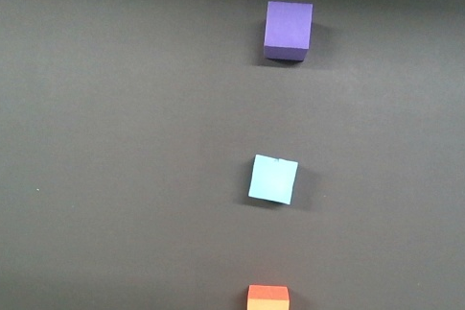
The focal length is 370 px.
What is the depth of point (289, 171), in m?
0.53
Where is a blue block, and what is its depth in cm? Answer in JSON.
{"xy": [273, 175], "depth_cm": 52.9}
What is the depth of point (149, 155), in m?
0.59
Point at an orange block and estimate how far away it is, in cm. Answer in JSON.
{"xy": [267, 301], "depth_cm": 53.9}
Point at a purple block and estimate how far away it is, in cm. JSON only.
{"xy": [289, 19], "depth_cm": 50.9}
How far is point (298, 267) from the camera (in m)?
0.59
